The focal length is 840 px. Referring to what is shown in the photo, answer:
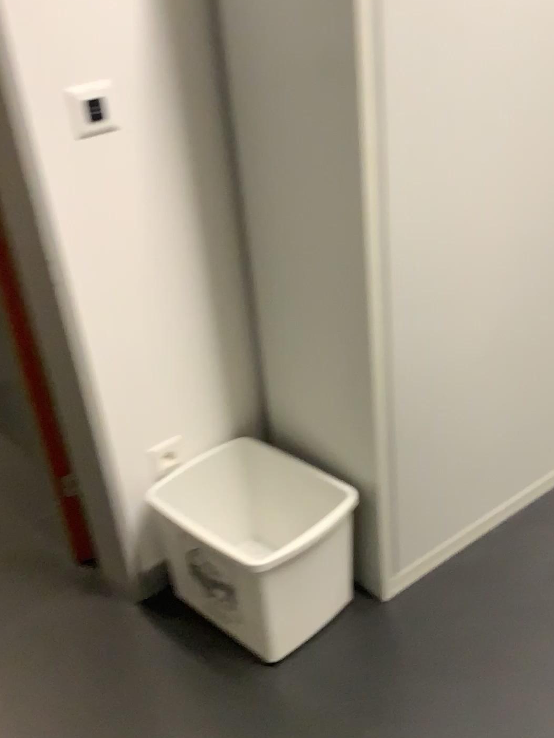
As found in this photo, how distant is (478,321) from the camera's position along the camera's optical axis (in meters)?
1.89

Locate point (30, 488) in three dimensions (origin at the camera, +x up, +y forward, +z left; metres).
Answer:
(-0.36, 2.54, 0.74)

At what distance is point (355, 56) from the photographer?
1409mm

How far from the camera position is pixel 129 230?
1.76 m

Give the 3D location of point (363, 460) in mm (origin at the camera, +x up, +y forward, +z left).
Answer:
(-196, 1783, -185)

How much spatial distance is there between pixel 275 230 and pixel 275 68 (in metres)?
0.32

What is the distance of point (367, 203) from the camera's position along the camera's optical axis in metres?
1.53

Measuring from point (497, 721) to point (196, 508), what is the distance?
0.87m

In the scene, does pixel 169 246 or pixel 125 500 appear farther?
pixel 125 500

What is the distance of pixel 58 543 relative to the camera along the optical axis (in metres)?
2.27

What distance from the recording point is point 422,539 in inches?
80.6

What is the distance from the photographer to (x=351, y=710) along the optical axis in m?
1.71

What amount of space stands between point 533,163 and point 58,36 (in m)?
1.01

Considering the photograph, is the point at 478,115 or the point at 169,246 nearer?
the point at 478,115

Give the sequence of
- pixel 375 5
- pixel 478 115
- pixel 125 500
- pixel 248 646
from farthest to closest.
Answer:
pixel 125 500
pixel 248 646
pixel 478 115
pixel 375 5

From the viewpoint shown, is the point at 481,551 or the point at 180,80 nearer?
the point at 180,80

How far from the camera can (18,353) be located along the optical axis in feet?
6.07

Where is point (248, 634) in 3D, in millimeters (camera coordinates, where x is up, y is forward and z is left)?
(-577, 1813, 62)

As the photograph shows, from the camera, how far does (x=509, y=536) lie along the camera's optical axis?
2137mm

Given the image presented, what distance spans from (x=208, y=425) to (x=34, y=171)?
2.53ft

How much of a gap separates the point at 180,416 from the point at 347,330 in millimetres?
554

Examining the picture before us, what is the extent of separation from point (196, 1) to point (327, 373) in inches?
31.1

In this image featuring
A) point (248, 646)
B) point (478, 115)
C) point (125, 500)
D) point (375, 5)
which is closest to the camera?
point (375, 5)
